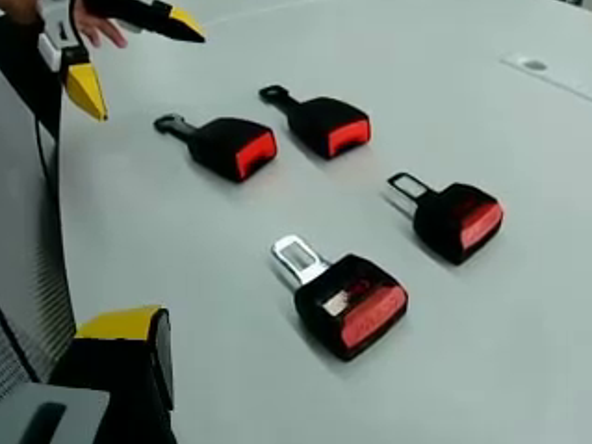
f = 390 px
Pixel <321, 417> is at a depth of 183 millimetres.
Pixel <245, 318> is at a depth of 231 millimetres.
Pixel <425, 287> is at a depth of 234 millimetres.
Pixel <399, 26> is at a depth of 624 millimetres.
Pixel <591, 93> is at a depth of 409 millimetres.
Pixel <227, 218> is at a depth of 299 millimetres.
